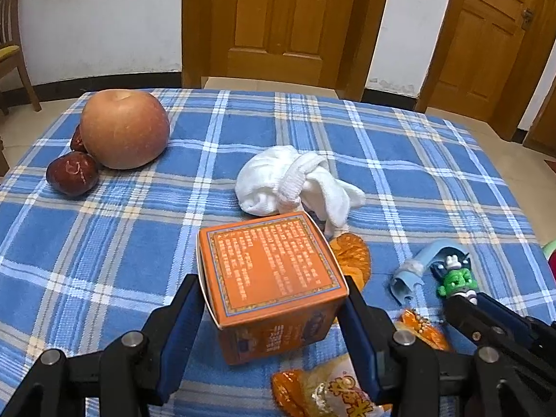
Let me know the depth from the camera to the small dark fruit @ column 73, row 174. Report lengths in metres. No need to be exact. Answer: around 0.19 metres
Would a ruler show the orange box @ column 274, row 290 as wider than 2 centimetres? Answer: yes
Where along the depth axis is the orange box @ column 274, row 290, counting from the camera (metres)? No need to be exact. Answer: around 0.10 metres
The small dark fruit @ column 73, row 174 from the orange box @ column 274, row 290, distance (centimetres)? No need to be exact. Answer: around 18 centimetres
